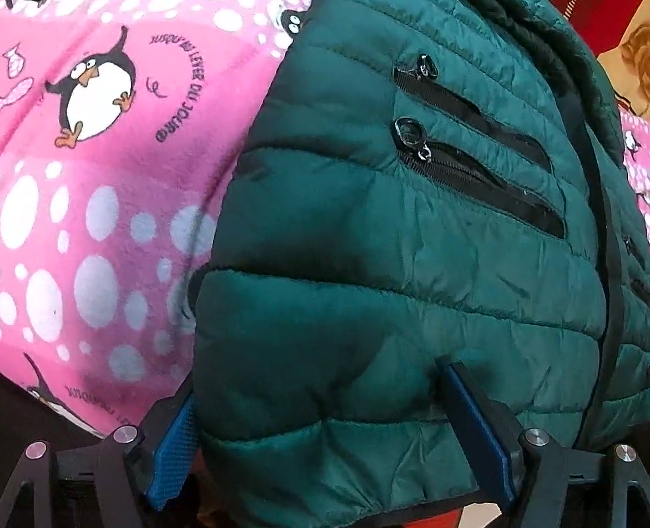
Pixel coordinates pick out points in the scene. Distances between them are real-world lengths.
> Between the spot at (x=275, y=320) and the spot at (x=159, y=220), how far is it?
~5.2 centimeters
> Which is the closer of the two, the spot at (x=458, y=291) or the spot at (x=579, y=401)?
The spot at (x=458, y=291)
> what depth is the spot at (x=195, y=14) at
~11.4 centimeters
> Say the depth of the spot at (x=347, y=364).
~9.4 centimeters
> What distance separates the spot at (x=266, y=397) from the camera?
~8.4 centimeters
